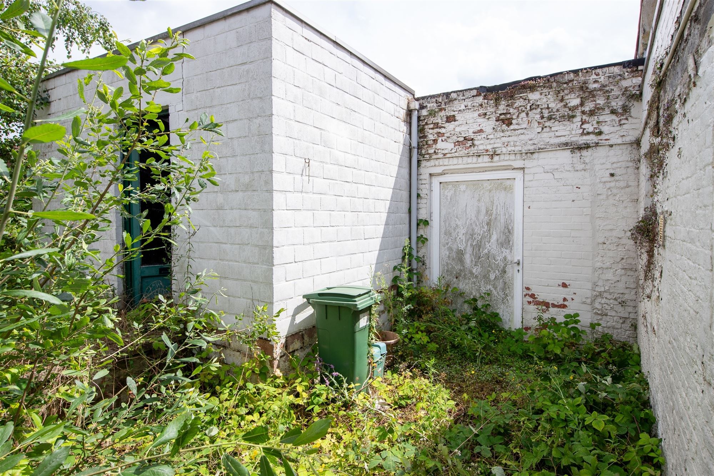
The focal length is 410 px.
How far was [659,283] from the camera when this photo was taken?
3377 mm

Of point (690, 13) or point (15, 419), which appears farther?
point (690, 13)

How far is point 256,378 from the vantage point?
153 inches

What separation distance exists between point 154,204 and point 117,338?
4466mm

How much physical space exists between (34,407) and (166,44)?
156 inches

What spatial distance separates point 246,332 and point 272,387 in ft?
2.00

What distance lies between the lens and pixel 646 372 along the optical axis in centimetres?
393

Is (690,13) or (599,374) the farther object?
(599,374)

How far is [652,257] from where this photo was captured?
3.81 m

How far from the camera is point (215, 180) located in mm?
2164

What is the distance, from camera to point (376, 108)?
552cm

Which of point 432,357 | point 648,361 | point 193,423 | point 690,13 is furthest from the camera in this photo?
point 432,357

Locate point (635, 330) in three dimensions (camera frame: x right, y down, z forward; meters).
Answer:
(3.50, 1.16, 5.13)

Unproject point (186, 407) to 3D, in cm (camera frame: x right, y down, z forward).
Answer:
(-79, 78, 188)

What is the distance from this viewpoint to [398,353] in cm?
516

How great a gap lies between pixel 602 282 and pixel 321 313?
373 centimetres

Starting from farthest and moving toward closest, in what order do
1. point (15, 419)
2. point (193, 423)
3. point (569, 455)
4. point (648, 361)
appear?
1. point (648, 361)
2. point (569, 455)
3. point (15, 419)
4. point (193, 423)

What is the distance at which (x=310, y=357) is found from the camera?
13.6 ft

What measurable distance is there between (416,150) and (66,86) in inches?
194

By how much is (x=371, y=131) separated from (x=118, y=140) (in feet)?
13.0

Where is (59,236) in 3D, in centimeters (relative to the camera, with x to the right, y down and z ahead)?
(-119, -1, 164)

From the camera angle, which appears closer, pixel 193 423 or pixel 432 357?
pixel 193 423

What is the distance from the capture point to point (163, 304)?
90.6 inches
